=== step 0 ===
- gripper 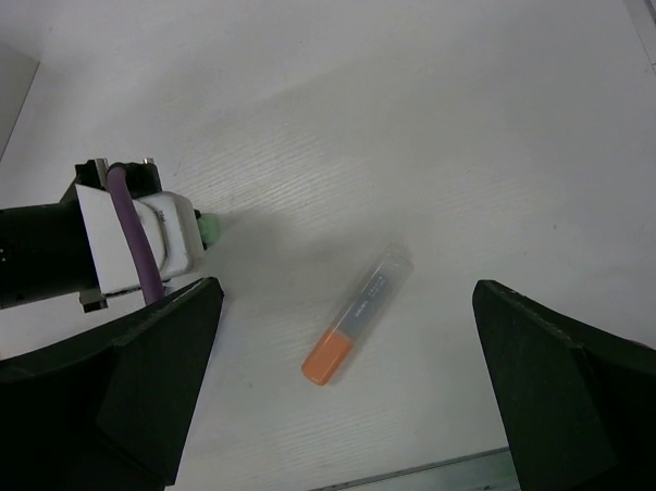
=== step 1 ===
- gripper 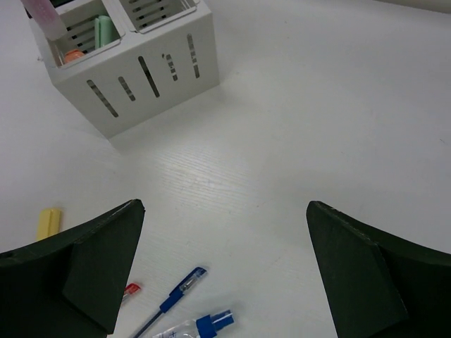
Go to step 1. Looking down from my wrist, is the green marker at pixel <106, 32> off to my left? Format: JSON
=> {"value": true}
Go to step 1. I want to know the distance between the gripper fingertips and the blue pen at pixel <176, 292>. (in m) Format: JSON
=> {"value_m": 0.211}
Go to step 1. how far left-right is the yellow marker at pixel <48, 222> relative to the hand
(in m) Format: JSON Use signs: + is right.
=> {"right_m": -0.220}
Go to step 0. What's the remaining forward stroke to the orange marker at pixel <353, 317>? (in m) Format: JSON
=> {"value_m": 0.087}
